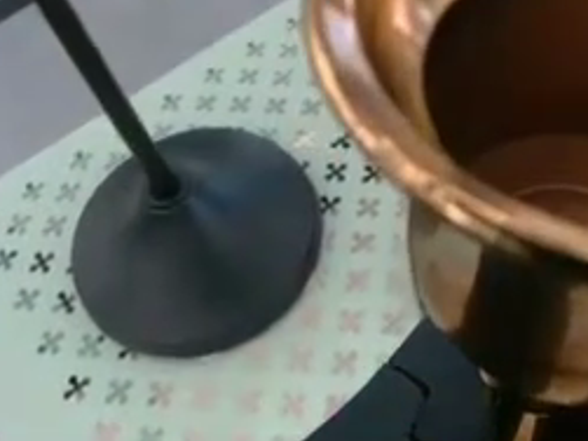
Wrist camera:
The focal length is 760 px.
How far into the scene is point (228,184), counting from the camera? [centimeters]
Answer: 22.1cm.
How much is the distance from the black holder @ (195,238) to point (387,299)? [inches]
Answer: 2.1in.
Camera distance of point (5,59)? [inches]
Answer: 67.7in.
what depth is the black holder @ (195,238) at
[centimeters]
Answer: 21.3cm.
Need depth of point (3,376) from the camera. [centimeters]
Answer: 22.7cm.
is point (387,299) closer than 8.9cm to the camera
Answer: No.
